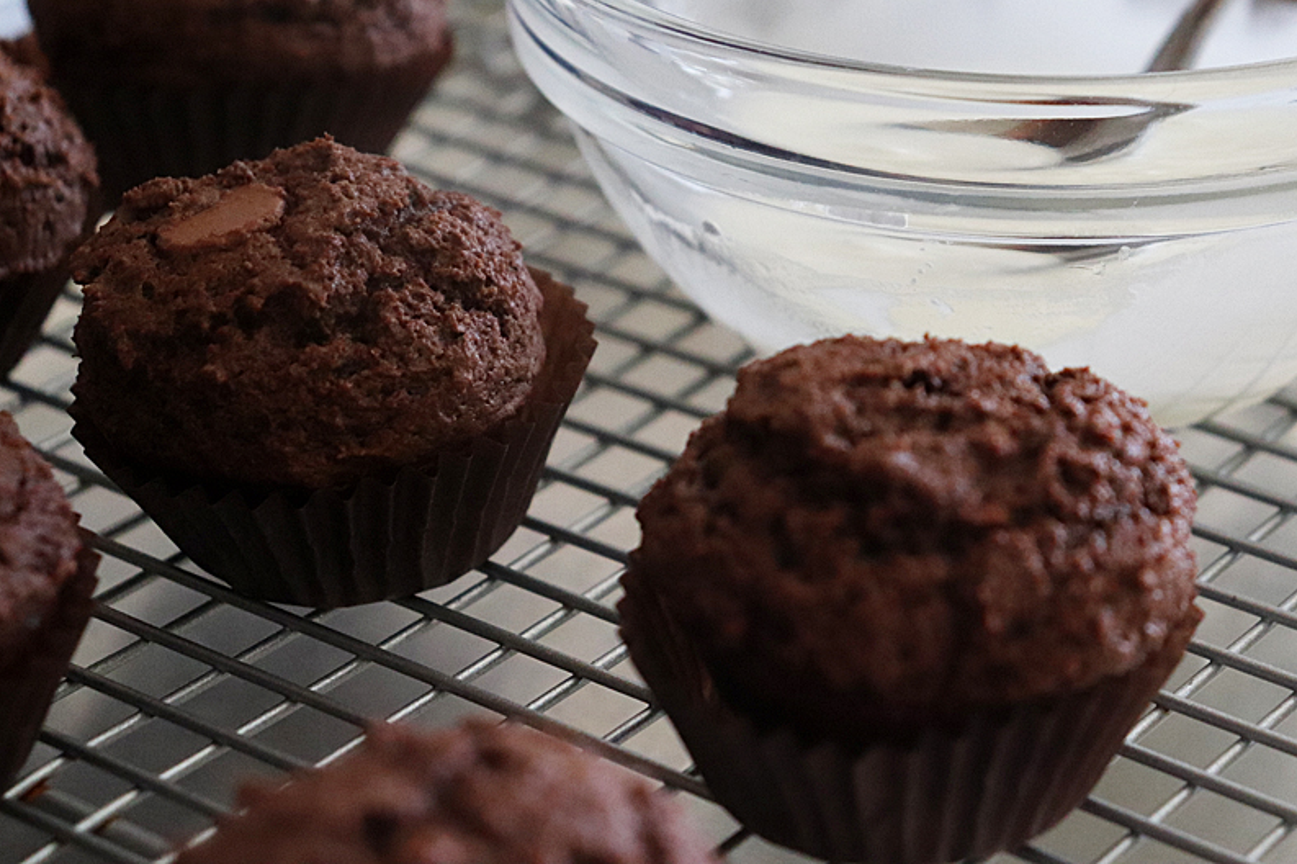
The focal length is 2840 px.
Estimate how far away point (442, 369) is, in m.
0.382
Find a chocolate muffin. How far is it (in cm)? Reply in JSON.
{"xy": [323, 373], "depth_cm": 37.5}
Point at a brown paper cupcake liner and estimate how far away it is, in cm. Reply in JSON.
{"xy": [373, 511], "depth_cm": 38.6}
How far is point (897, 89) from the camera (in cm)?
37.5
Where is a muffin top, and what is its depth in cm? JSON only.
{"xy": [916, 534], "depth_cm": 33.6}
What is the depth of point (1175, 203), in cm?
38.3
